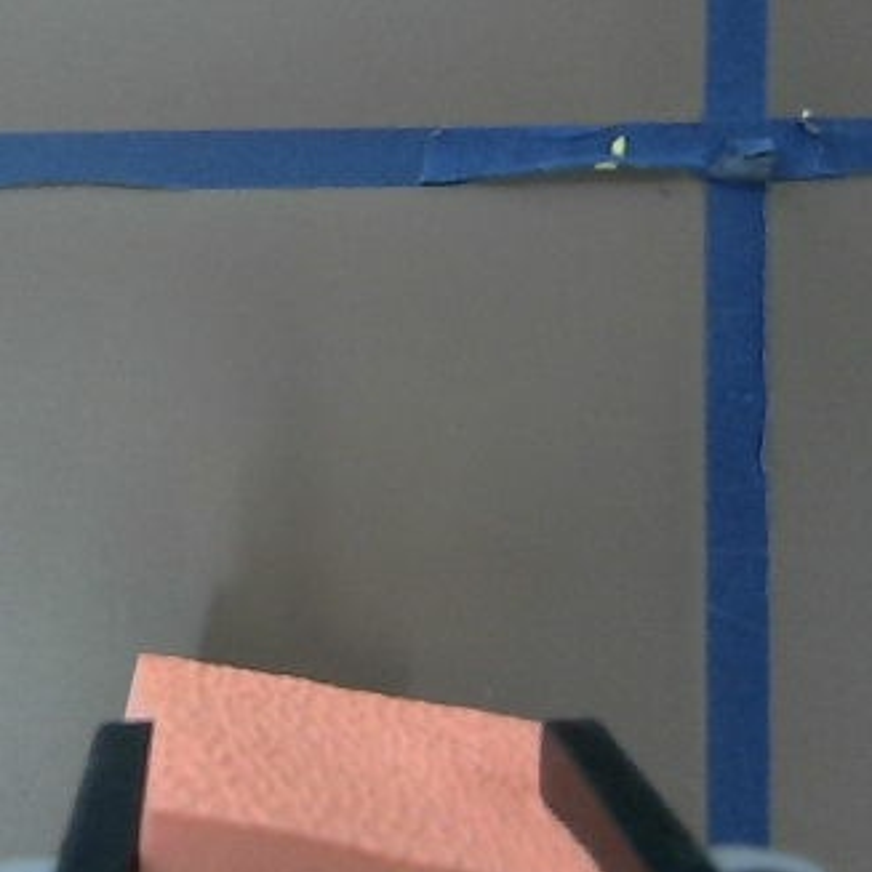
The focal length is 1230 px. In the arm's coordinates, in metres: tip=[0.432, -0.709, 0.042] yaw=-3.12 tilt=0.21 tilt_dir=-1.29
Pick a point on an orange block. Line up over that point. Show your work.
Orange block: at (334, 833)
Where the gripper would land: (352, 793)
Gap right in the picture ≈ -0.003 m
Gap up in the picture ≈ 0.001 m
Picture right, in the arm's axes = (cos(yaw), sin(yaw)) = (cos(-3.12), sin(-3.12)) = (-1.000, -0.022)
Picture up, in the arm's axes = (-sin(yaw), cos(yaw)) = (0.022, -1.000)
Move = gap right × picture right + gap up × picture up = -0.003 × (-1.000, -0.022) + 0.001 × (0.022, -1.000) = (0.003, -0.001) m
New position = tip + move = (0.432, -0.709) + (0.003, -0.001) = (0.435, -0.710) m
Length of the move = √(0.003² + (-0.001)²) = 0.003 m
Lined up before moving (within 0.02 m)? 0.003 < 0.02, so yes
